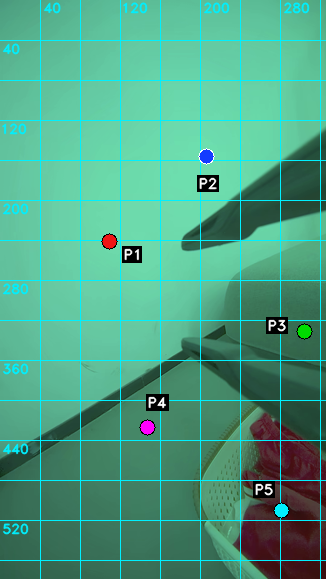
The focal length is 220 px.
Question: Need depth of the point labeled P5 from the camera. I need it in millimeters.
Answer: 346 mm

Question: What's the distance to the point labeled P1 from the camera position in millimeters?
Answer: 697 mm

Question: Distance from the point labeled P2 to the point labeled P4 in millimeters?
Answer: 1016 mm

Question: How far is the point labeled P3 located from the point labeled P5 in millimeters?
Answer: 393 mm

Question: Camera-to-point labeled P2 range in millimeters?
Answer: 902 mm

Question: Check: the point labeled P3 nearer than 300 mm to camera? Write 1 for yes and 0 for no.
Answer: 0

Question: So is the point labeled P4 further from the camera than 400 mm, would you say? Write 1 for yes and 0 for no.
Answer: 1

